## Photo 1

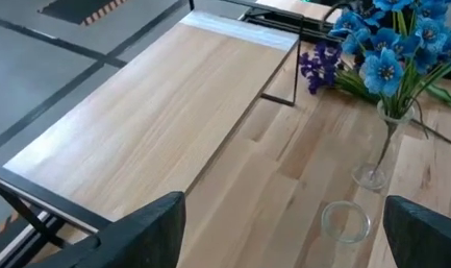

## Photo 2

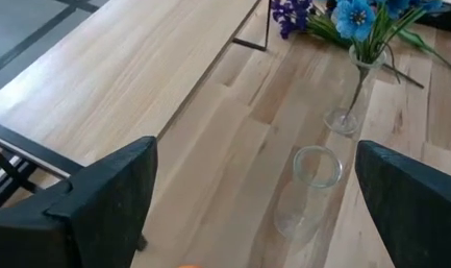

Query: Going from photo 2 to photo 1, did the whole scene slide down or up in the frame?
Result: down
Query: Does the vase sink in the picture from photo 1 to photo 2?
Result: no
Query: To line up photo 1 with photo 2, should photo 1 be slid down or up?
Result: up
